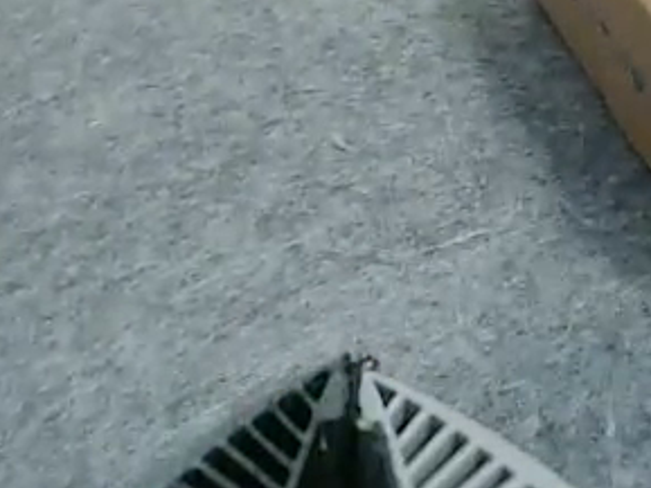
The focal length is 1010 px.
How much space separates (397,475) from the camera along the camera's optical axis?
0.11 meters

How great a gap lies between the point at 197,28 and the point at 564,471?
0.745 feet

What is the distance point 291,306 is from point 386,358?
3.3 cm

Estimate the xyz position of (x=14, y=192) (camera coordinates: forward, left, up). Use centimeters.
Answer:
(33.3, 9.8, 1.7)

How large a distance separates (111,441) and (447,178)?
11.6 centimetres

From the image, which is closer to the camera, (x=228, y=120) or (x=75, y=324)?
(x=75, y=324)

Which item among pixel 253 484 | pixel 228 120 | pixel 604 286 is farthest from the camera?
pixel 228 120

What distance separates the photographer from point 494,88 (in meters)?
0.32

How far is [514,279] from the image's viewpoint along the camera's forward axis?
0.26m

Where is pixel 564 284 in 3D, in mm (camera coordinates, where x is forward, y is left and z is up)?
(256, -61, -10)

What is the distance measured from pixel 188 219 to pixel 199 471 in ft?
0.66

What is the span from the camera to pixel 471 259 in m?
0.27

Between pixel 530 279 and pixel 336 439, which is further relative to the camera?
pixel 530 279

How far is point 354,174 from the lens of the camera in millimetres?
303

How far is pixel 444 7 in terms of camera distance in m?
0.35

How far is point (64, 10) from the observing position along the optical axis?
407 mm

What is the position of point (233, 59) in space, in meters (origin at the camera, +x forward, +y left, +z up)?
(0.359, 0.032, 0.065)

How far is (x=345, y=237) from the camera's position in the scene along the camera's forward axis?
0.936ft

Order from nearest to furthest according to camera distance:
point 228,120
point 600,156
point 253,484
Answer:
point 253,484
point 600,156
point 228,120

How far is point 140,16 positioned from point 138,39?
0.02m

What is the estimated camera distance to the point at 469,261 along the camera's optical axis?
26.9 cm

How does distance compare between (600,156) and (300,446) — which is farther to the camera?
(600,156)

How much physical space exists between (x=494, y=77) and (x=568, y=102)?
28mm
